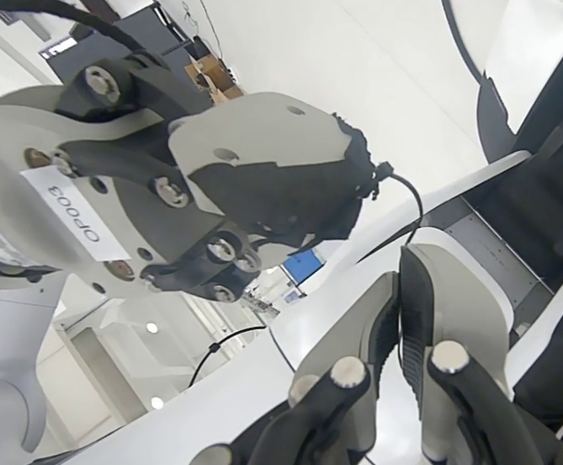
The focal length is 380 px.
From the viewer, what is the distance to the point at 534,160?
0.555 m

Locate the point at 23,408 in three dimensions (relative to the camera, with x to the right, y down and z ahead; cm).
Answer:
(-28.1, 20.8, 53.3)

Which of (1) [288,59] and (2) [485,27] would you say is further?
(1) [288,59]

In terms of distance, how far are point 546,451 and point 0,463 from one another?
54.2 cm

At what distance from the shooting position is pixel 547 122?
1.851 ft

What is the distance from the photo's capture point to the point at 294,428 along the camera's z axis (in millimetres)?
73

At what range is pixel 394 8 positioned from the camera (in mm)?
1382

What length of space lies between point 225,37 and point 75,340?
485.1cm

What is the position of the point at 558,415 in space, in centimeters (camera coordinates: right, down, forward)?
(71.8, 48.8, 78.9)

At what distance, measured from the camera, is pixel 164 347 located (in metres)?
6.091

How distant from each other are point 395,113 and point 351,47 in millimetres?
355

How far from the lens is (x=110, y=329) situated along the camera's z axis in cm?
638.4

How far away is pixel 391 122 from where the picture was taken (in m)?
1.900

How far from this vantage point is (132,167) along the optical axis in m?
0.148

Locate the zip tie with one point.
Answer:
[420,200]

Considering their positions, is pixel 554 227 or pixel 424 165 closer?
pixel 554 227

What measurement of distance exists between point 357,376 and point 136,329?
6.689m

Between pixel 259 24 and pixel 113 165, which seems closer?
pixel 113 165
